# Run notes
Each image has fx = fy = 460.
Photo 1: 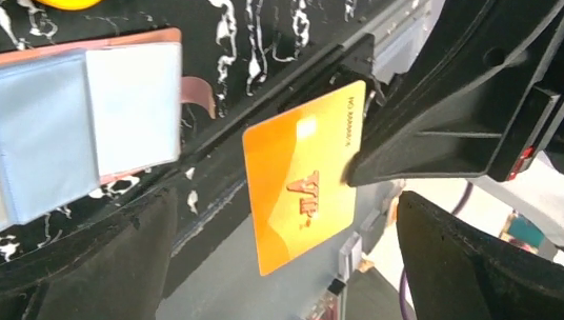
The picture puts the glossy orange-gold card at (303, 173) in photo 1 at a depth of 17.7 centimeters.
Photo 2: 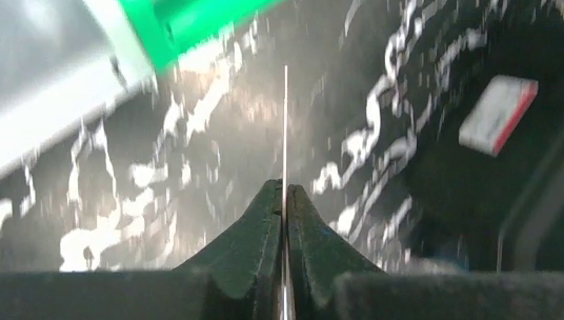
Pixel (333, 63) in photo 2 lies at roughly 31.0 centimeters from the camera.
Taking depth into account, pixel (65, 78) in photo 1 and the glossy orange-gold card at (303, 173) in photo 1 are 16.5 centimeters apart.
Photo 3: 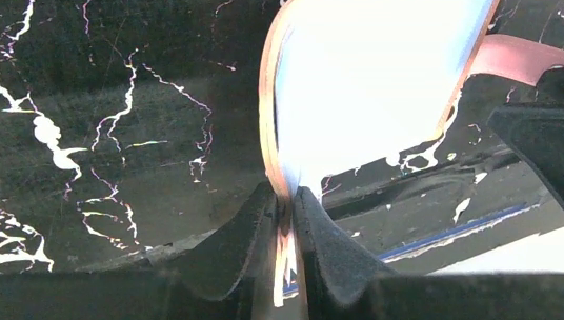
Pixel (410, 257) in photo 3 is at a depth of 35.9 centimeters.
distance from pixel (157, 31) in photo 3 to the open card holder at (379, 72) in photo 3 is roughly 9.2 centimeters
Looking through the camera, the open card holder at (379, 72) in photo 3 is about 19.2 centimeters away.
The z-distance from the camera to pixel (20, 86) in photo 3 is 15.4 centimeters.
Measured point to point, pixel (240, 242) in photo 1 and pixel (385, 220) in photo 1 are 55.2 centimeters apart.
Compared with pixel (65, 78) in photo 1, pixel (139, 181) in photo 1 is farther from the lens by 10.1 centimeters.
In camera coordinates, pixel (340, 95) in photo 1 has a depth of 16.7 centimeters.
